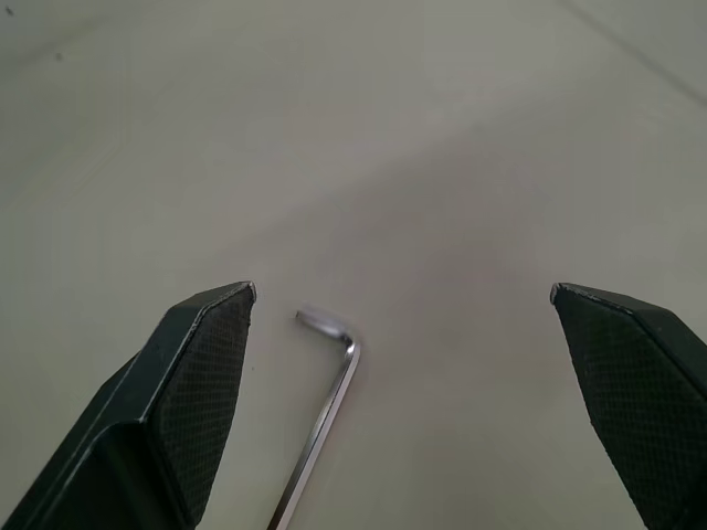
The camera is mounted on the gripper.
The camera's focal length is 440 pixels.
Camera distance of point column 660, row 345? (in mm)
67 mm
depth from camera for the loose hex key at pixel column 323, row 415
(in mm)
132 mm
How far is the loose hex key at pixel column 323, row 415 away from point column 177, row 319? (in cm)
7.3 cm
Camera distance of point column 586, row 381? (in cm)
8.7 cm
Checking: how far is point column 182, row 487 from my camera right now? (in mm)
63 mm
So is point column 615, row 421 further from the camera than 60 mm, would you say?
yep
